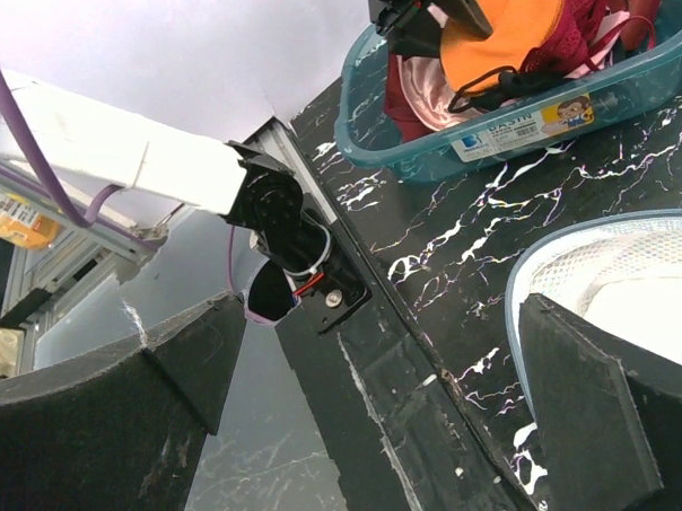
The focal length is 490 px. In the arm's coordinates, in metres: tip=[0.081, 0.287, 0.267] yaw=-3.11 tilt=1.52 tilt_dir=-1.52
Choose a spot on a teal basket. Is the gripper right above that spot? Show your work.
Teal basket: at (630, 88)
Spot straight below the gripper: (578, 465)
Offset right in the picture ≈ 0.116 m
Offset up in the picture ≈ 0.262 m
Picture right, in the arm's axes = (cos(yaw), sin(yaw)) = (cos(-3.11), sin(-3.11)) = (-1.000, -0.032)
Picture up, in the arm's axes = (-sin(yaw), cos(yaw)) = (0.032, -1.000)
Move = offset right × picture right + offset up × picture up = 0.116 × (-1.000, -0.032) + 0.262 × (0.032, -1.000) = (-0.108, -0.266) m
New position = tip + move = (0.081, 0.287) + (-0.108, -0.266) = (-0.027, 0.021) m
Length of the move = √((-0.108)² + (-0.266)²) = 0.287 m
Lined up (within 0.02 m)? 0.287 ≥ 0.02, so no
